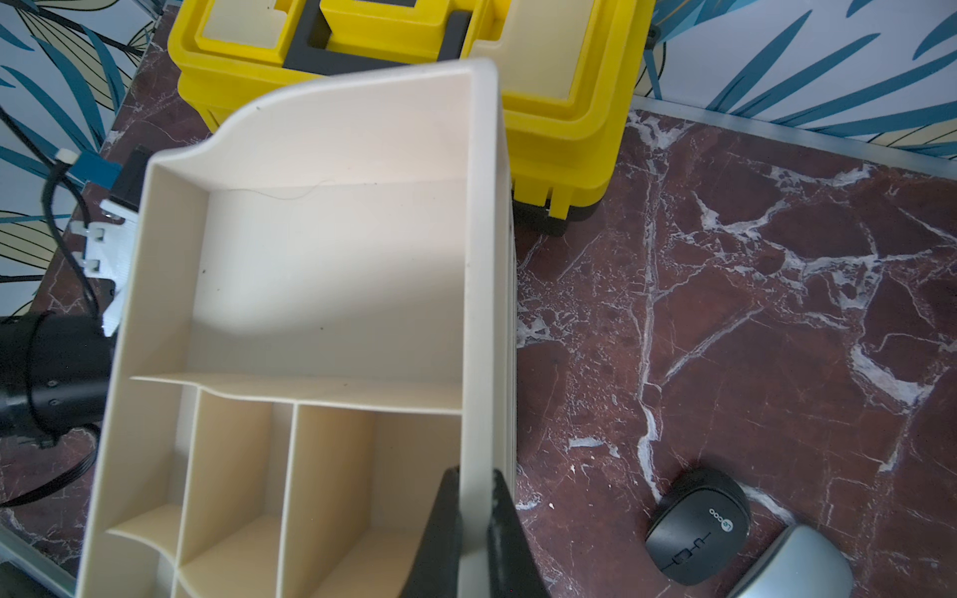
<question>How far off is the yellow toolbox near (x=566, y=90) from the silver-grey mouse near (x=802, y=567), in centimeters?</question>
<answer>40.9 centimeters</answer>
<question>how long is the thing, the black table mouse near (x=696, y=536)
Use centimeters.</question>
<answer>9.9 centimeters</answer>
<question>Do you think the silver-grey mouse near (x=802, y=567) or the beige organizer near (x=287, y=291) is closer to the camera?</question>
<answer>the beige organizer</answer>
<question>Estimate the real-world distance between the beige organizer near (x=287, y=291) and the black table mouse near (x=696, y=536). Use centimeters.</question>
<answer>37.2 centimeters</answer>
